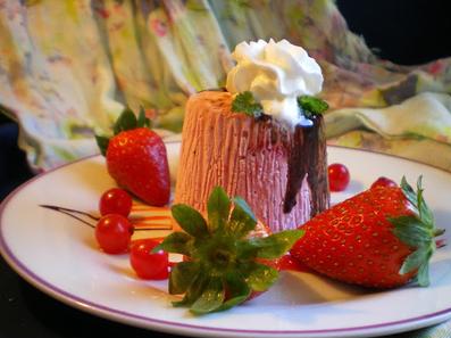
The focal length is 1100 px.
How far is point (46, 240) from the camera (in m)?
0.389
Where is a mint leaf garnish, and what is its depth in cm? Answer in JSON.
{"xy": [311, 106], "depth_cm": 41.5}
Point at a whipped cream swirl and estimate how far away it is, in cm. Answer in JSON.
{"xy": [275, 76], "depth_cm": 40.0}
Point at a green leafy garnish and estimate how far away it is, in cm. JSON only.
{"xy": [222, 254], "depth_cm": 34.6}
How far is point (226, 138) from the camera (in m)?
0.413
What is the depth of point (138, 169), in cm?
44.7
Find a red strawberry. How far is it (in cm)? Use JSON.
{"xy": [373, 238], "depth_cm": 36.1}
